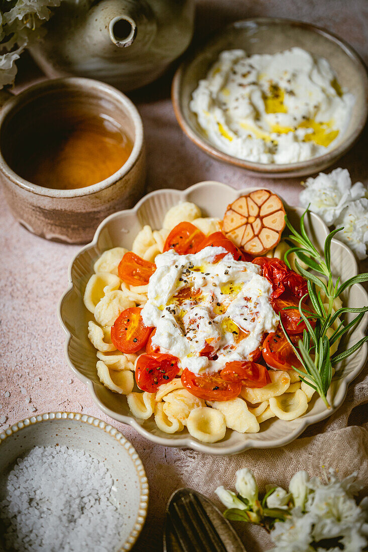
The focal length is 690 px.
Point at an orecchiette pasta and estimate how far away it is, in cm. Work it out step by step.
Pixel: (174, 391)
Endpoints: (99, 259), (258, 429)
Apparent size = √((258 - 99)² + (429 - 259)²) = 233 px
Actual size ≈ 13.2 cm
Distance = focal length × actual size / apparent size = 690 × 13.2 / 233 = 39.1 cm
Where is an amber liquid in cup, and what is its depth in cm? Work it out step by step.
Pixel: (70, 149)
Endpoints: (7, 158), (130, 140)
Apparent size = √((130 - 7)² + (158 - 140)²) = 124 px
Actual size ≈ 8.4 cm
Distance = focal length × actual size / apparent size = 690 × 8.4 / 124 = 46.7 cm
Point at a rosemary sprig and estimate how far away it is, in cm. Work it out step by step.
Pixel: (322, 313)
Endpoints: (308, 208), (328, 406)
Apparent size = √((328 - 308)² + (406 - 208)²) = 199 px
Actual size ≈ 11.4 cm
Distance = focal length × actual size / apparent size = 690 × 11.4 / 199 = 39.5 cm
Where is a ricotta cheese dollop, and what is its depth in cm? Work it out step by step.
Pixel: (272, 106)
Endpoints: (192, 100), (351, 111)
Apparent size = √((351 - 192)² + (111 - 100)²) = 159 px
Actual size ≈ 11.6 cm
Distance = focal length × actual size / apparent size = 690 × 11.6 / 159 = 50.3 cm
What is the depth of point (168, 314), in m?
0.395
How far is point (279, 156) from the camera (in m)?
0.479
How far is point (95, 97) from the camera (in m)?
0.465
